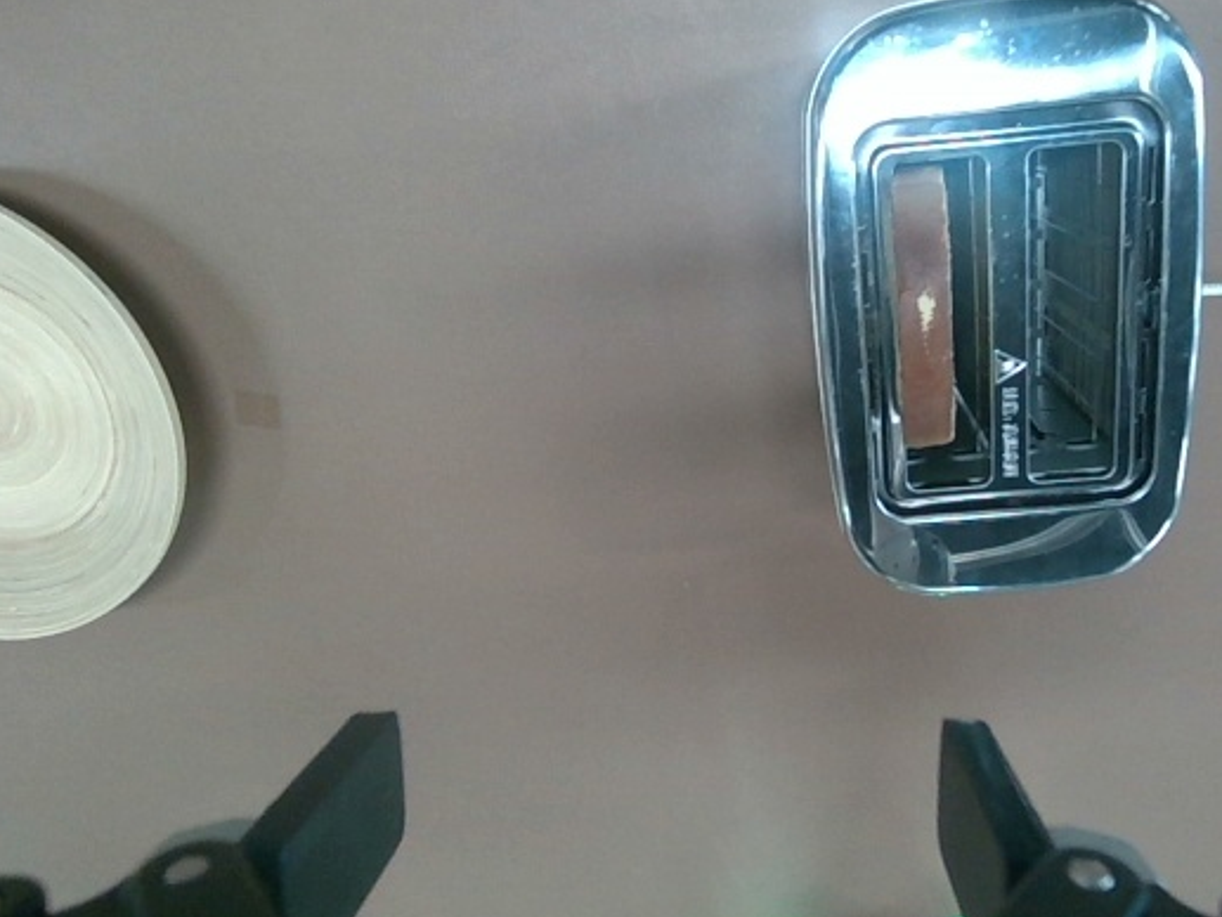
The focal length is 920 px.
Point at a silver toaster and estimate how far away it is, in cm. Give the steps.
Pixel: (1005, 287)
Edge pixels: (872, 17), (1188, 442)
Span in the image = √((1188 − 872)² + (442 − 17)²) = 530 px
True span ≈ 21.7 cm
Depth = focal length × true span ÷ span in the image = 920 × 21.7 ÷ 530 = 37.7 cm
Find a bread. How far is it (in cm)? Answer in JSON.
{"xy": [925, 320], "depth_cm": 32.6}
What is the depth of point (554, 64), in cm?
52.2
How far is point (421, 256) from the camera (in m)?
0.559
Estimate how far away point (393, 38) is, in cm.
52.1
